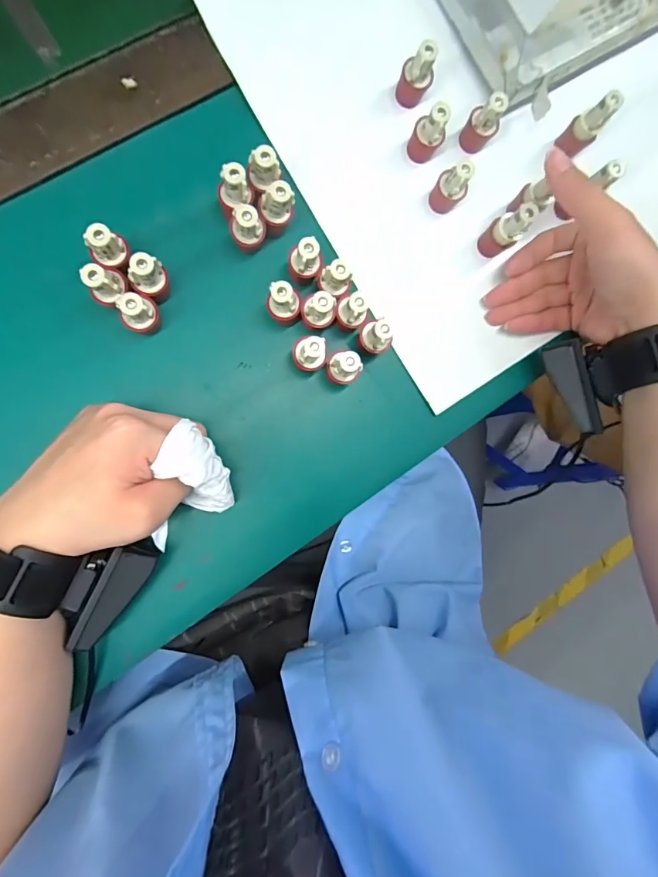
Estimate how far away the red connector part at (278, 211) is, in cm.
30.5
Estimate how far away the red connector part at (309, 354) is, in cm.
30.7
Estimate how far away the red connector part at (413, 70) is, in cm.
32.3
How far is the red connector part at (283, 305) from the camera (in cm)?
30.5
